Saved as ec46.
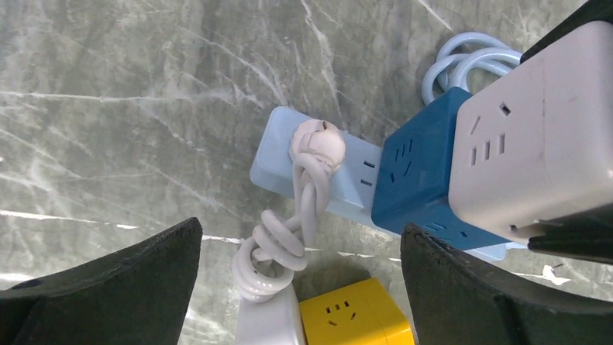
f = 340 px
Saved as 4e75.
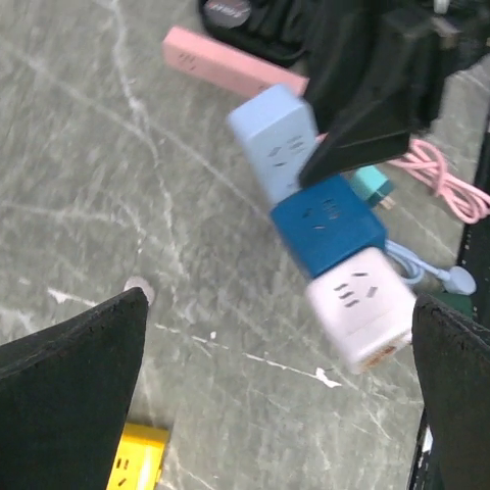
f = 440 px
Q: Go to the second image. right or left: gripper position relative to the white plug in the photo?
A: left
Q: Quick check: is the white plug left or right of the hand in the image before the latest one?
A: right
